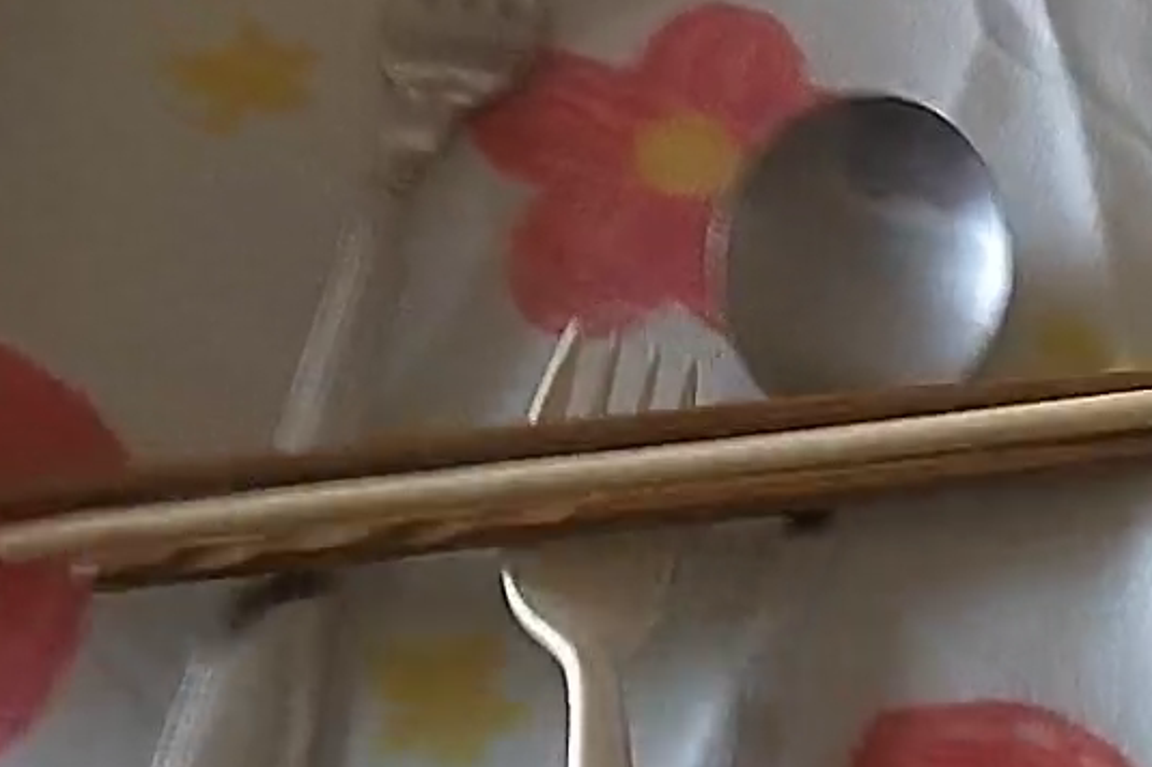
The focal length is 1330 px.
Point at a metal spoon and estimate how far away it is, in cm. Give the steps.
Location: (858, 244)
Edges: (850, 93), (873, 394)
Apparent size = √((873 − 850)² + (394 − 93)²) = 302 px
Physical size ≈ 4.5 cm
Depth = focal length × physical size / apparent size = 1330 × 4.5 / 302 = 19.8 cm
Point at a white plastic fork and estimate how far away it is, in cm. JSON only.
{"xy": [599, 556], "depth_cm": 17.9}
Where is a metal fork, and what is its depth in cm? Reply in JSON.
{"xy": [373, 255], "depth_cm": 20.0}
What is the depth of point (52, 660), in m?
0.18
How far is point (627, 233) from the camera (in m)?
0.20
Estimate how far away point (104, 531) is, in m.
0.17
